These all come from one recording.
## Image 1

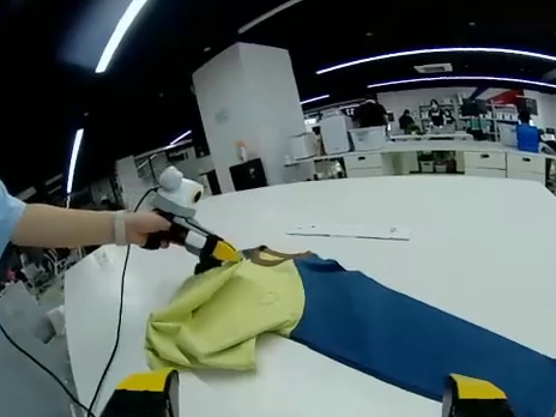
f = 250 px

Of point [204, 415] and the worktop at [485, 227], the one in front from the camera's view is point [204, 415].
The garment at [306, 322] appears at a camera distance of 28 centimetres.
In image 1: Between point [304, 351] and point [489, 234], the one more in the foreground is point [304, 351].
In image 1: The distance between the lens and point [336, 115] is 233 centimetres.
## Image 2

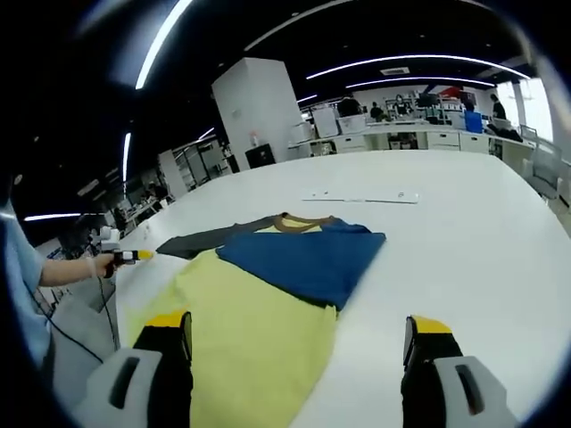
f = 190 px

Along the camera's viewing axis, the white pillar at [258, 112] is 243 centimetres out.
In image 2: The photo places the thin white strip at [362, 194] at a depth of 43 centimetres.
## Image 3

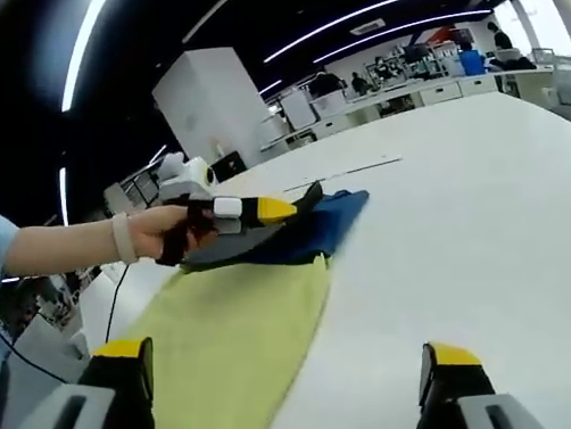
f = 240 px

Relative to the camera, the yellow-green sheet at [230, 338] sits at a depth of 20 centimetres.
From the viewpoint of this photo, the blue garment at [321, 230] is 30 centimetres away.
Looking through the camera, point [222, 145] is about 293 centimetres away.
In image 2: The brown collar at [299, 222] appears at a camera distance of 39 centimetres.
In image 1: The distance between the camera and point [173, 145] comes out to 544 centimetres.
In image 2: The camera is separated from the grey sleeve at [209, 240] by 45 centimetres.
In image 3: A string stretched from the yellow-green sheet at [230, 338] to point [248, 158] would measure 286 centimetres.
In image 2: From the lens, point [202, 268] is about 33 centimetres away.
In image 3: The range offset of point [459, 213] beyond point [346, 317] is 3 centimetres.
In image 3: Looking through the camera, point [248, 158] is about 292 centimetres away.
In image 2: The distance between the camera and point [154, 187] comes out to 420 centimetres.
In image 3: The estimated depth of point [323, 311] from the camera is 19 centimetres.
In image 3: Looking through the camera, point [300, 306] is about 21 centimetres away.
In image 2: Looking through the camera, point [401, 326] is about 15 centimetres away.
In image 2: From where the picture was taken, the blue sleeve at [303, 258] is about 28 centimetres away.
